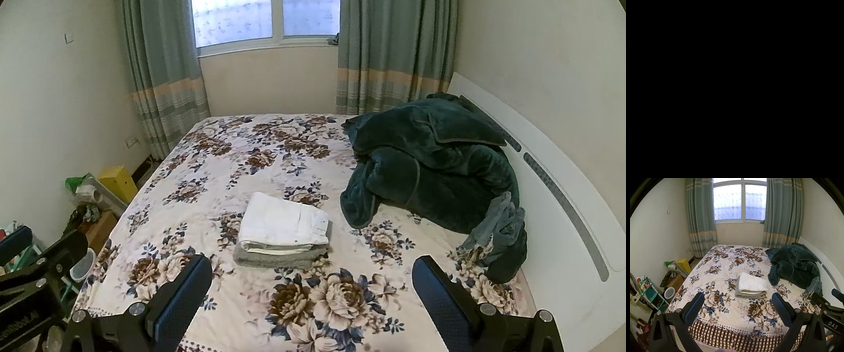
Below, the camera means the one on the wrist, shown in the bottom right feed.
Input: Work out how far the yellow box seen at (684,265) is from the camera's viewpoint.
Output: 1.52m
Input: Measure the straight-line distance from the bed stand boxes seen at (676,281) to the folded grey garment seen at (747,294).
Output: 1.39m
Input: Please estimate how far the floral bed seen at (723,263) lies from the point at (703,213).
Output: 1.34m
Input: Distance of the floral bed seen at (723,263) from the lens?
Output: 1.22m
